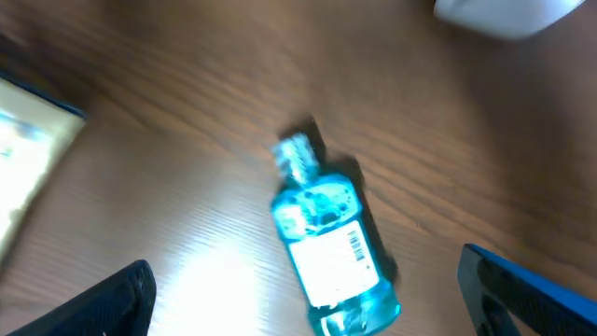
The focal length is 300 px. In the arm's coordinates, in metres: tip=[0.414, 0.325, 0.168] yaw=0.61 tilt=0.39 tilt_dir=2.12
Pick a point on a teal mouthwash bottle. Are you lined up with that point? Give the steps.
Teal mouthwash bottle: at (315, 205)
Spot straight below the gripper: (291, 203)
Error right in the picture ≈ 0.019 m
Error up in the picture ≈ -0.001 m
Picture right, in the arm's axes = (cos(yaw), sin(yaw)) = (cos(0.61), sin(0.61)) = (0.820, 0.573)
Picture up, in the arm's axes = (-sin(yaw), cos(yaw)) = (-0.573, 0.820)
Move = error right × picture right + error up × picture up = 0.019 × (0.820, 0.573) + (-0.001) × (-0.573, 0.820) = (0.016, 0.010) m
New position = tip + move = (0.414, 0.325) + (0.016, 0.010) = (0.430, 0.335) m
Distance to move = √(0.016² + 0.010²) = 0.019 m
Lined up (within 0.02 m)? 0.019 < 0.02, so yes
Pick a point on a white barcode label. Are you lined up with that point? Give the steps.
White barcode label: at (332, 258)
Spot straight below the gripper: (291, 203)
Error right in the picture ≈ 0.032 m
Error up in the picture ≈ -0.042 m
Picture right, in the arm's axes = (cos(yaw), sin(yaw)) = (cos(0.61), sin(0.61)) = (0.820, 0.573)
Picture up, in the arm's axes = (-sin(yaw), cos(yaw)) = (-0.573, 0.820)
Move = error right × picture right + error up × picture up = 0.032 × (0.820, 0.573) + (-0.042) × (-0.573, 0.820) = (0.050, -0.016) m
New position = tip + move = (0.414, 0.325) + (0.050, -0.016) = (0.464, 0.309) m
Distance to move = √(0.050² + (-0.016)²) = 0.052 m
Lined up (within 0.02 m)? 0.052 ≥ 0.02, so no
